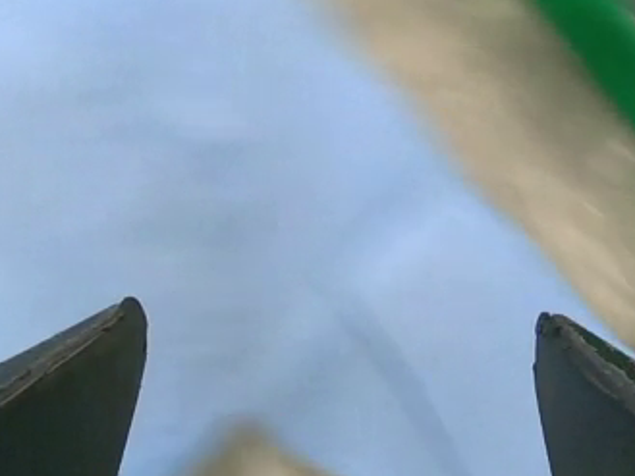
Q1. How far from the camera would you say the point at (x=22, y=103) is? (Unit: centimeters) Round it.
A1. around 37 centimeters

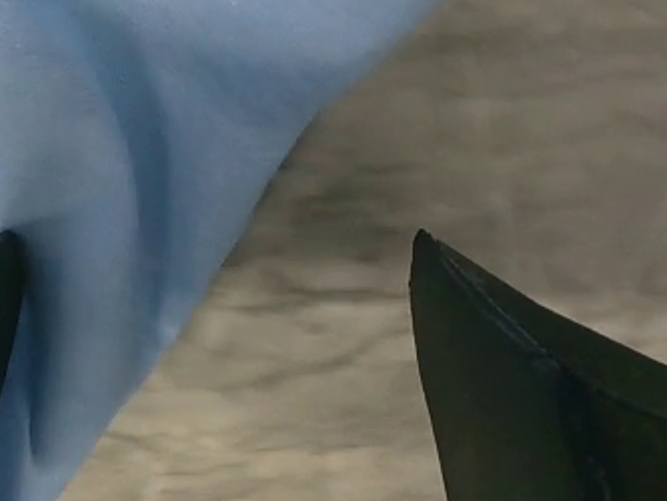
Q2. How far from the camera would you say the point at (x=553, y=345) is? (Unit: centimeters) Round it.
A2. around 10 centimeters

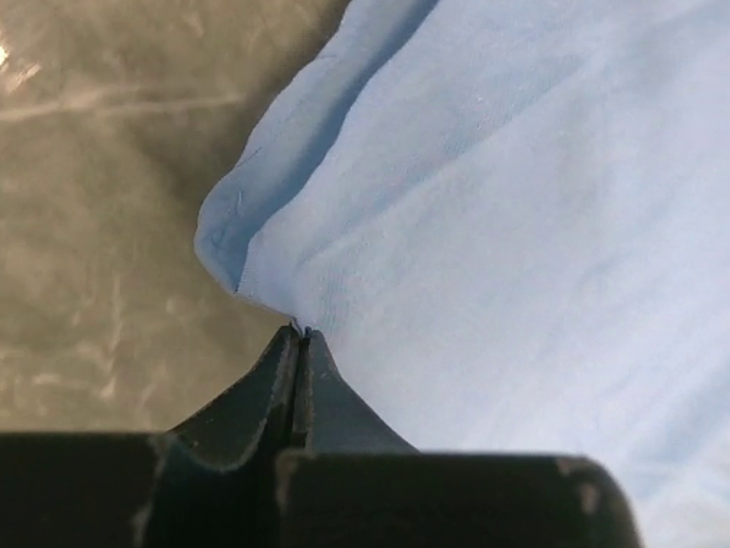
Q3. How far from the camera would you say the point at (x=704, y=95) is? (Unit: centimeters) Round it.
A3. around 20 centimeters

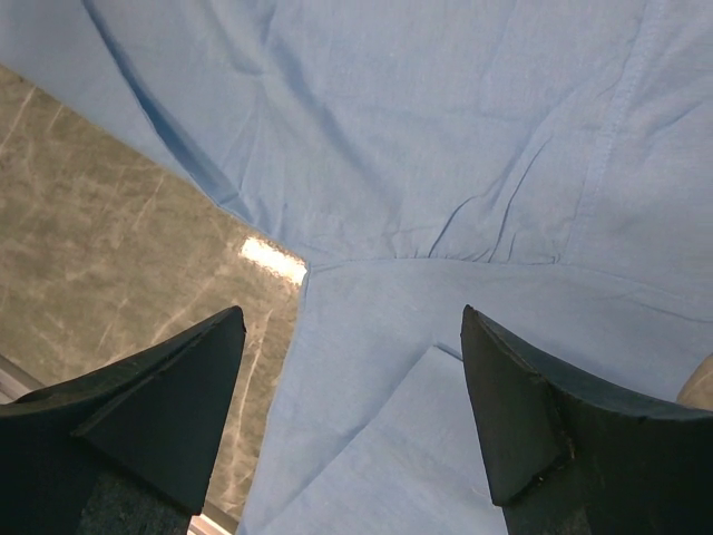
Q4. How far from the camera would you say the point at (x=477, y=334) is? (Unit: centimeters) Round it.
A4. around 13 centimeters

